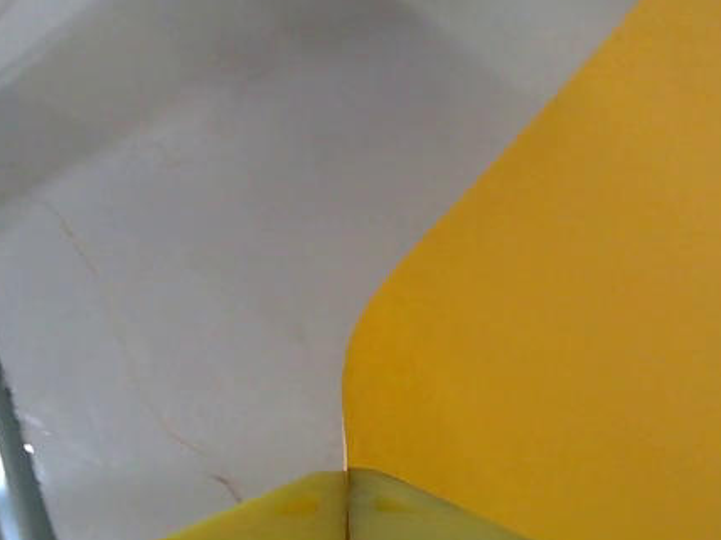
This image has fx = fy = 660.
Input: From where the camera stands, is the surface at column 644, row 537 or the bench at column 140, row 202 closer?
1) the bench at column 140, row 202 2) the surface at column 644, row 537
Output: 2)
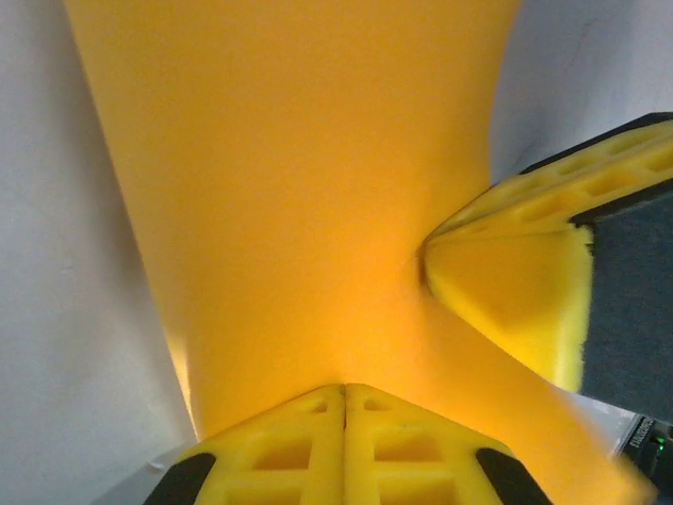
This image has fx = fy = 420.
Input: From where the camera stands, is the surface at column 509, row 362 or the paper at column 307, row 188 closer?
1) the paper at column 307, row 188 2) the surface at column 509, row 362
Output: 1)
